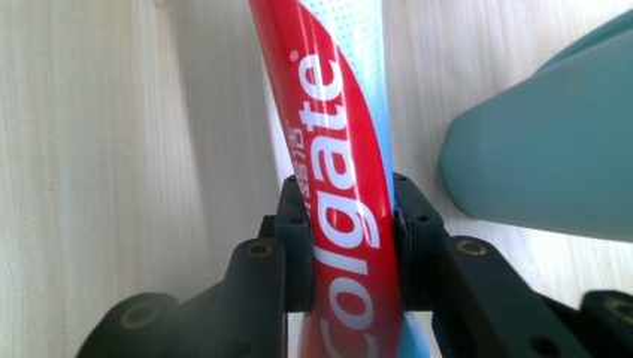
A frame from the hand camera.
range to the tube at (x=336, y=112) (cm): 7
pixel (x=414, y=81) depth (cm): 20
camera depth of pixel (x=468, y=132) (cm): 18
